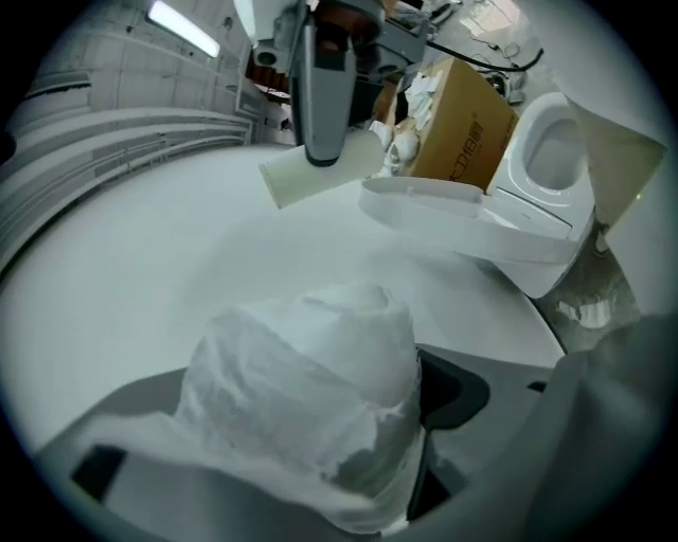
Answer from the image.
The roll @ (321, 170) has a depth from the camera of 109 millimetres.
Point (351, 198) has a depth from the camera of 701 millimetres.
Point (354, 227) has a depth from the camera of 477 millimetres.
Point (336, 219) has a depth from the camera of 487 millimetres.
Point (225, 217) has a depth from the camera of 351 millimetres.
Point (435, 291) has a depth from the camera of 340 millimetres.
